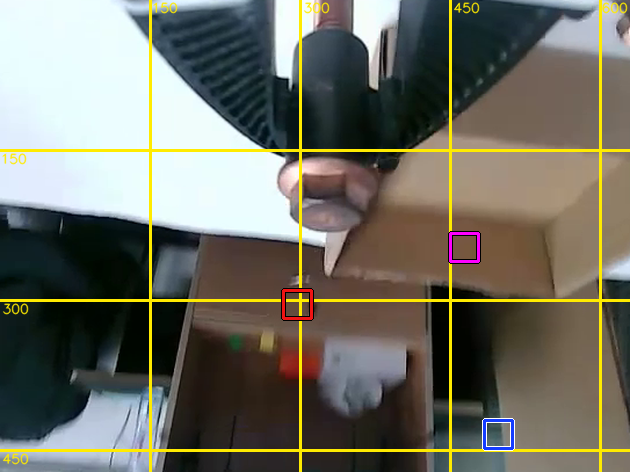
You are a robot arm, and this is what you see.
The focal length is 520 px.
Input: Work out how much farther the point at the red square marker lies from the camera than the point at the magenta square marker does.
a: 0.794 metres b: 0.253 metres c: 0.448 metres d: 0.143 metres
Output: a
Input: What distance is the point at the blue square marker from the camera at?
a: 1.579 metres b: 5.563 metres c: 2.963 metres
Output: a
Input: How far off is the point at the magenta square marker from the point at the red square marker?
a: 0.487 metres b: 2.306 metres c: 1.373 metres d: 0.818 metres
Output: d
